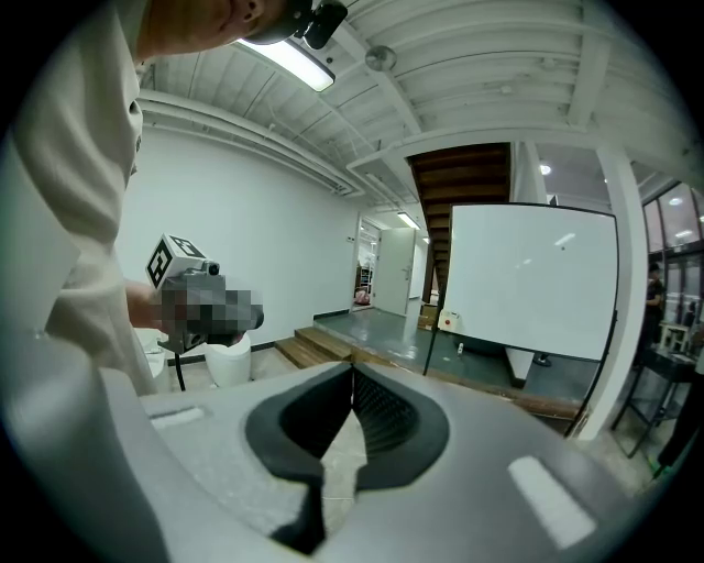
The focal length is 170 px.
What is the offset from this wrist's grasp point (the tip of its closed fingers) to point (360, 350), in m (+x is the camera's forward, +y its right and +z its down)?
(1.734, 0.088, 0.779)

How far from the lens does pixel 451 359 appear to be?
1639 mm

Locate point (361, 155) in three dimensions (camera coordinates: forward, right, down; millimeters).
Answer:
(2103, 118, -1806)

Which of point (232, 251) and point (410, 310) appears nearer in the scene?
point (232, 251)

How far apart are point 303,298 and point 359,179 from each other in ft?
7.20

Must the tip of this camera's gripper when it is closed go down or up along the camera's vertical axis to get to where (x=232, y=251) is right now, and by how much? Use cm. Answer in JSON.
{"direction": "up", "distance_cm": 36.7}

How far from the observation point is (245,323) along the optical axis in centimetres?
16.5

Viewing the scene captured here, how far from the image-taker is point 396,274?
3.75 meters

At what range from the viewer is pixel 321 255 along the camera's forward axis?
265.8cm

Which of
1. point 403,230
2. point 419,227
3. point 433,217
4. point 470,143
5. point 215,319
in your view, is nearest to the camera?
point 215,319

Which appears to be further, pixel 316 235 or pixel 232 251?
pixel 316 235

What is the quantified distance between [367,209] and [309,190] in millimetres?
1514

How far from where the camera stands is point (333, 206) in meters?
2.75

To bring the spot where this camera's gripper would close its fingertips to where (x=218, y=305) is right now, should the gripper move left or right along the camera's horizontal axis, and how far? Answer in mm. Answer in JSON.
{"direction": "left", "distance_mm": 138}

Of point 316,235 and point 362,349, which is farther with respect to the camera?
point 316,235

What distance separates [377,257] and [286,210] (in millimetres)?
2528

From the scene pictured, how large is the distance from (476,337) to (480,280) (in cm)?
36.5

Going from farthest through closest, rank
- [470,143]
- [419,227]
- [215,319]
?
[419,227] → [470,143] → [215,319]

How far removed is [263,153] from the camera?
1610mm

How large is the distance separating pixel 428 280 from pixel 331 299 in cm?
194.6

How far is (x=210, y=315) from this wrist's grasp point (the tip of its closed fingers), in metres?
0.15

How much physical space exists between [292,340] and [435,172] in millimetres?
3125

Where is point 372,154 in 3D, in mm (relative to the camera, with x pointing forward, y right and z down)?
(1725, 230, -1504)

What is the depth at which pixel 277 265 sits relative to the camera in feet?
6.87

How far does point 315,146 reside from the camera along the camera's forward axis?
6.331ft

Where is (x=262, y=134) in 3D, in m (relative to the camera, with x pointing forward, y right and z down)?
(1.311, -0.975, -1.548)

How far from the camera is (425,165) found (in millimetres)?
1889
